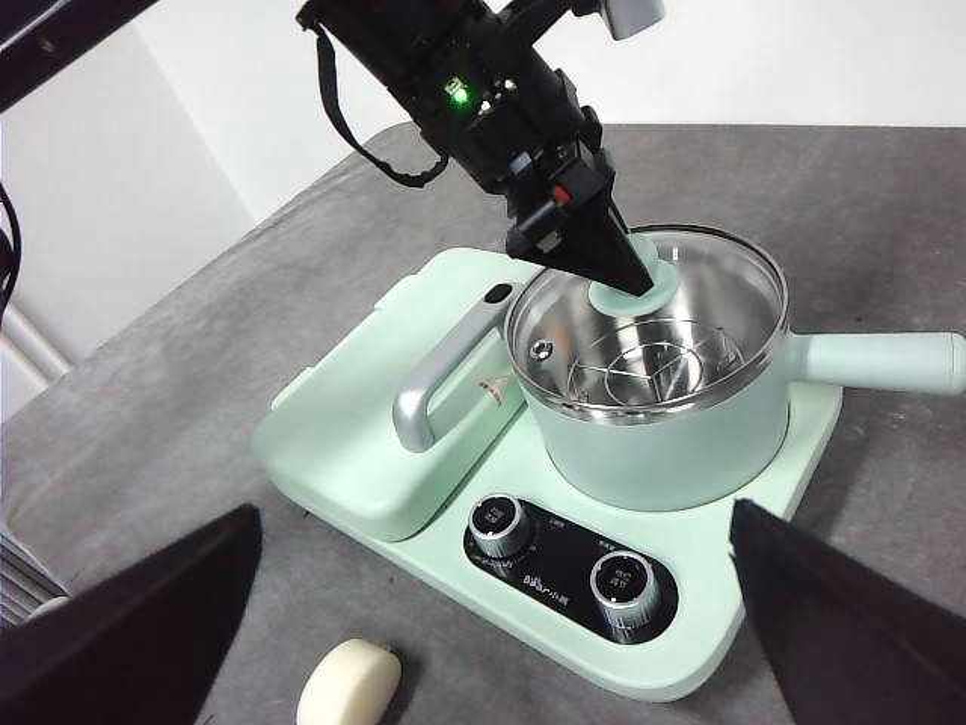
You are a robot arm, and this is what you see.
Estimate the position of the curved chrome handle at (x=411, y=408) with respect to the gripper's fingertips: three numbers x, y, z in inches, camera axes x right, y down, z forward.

(-2.1, 0.0, 11.9)

